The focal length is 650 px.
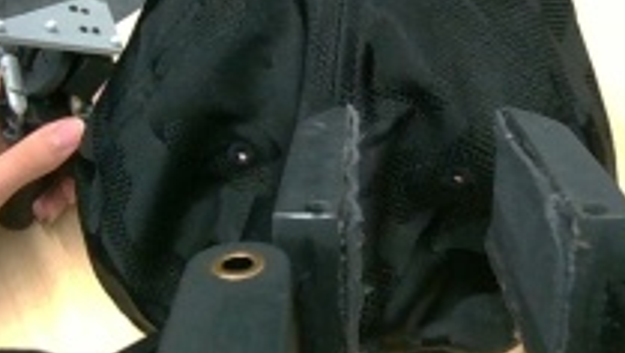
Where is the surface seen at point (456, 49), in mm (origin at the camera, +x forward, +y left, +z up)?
(161, -37, 32)

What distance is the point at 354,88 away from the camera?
0.156 m

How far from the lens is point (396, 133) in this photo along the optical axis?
0.518 feet

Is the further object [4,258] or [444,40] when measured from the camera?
[4,258]

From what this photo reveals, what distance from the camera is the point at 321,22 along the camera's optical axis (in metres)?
0.158

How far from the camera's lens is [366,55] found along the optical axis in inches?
6.11

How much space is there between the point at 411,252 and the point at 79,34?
10.88 inches

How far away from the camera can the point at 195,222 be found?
0.185 meters

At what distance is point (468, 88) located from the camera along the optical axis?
159 millimetres

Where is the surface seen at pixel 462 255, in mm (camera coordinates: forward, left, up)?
(174, -40, -21)

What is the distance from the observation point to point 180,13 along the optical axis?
176 mm

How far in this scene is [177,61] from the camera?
0.171 meters

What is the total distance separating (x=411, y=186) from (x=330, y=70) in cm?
3.5

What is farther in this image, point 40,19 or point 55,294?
point 55,294

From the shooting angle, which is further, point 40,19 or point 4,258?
point 4,258

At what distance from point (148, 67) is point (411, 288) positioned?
0.091m

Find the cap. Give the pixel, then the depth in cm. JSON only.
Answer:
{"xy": [336, 43], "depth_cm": 15.6}

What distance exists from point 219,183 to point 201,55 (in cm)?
3.6
